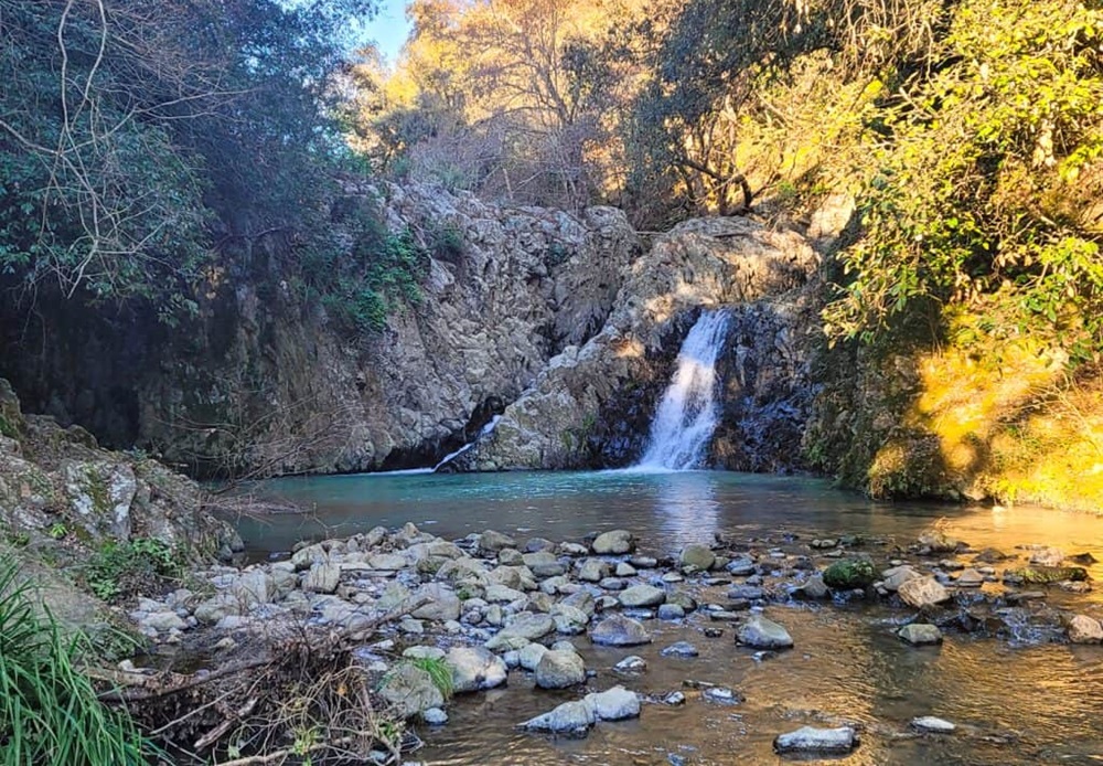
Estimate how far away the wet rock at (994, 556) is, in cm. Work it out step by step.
Edges: (974, 557), (1010, 557)
True size ≈ 27.9 cm
Size in the image = 1010 − 974 = 36 px
Focal length ≈ 770 px
Depth = focal length × true size ÷ size in the image = 770 × 27.9 ÷ 36 = 596.8 cm
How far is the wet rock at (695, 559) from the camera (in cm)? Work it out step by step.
Edges: (679, 557), (716, 557)
True size ≈ 29.1 cm
Size in the image = 716 − 679 = 37 px
Depth = focal length × true size ÷ size in the image = 770 × 29.1 ÷ 37 = 605.6 cm
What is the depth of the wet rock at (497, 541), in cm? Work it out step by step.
Edges: (477, 540), (516, 544)
True size ≈ 35.9 cm
Size in the image = √((516 − 477)² + (544 − 540)²) = 39 px
Depth = focal length × true size ÷ size in the image = 770 × 35.9 ÷ 39 = 708.8 cm
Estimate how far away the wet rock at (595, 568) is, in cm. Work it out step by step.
Edges: (577, 570), (610, 570)
True size ≈ 24.8 cm
Size in the image = 610 − 577 = 33 px
Depth = focal length × true size ÷ size in the image = 770 × 24.8 ÷ 33 = 578.7 cm
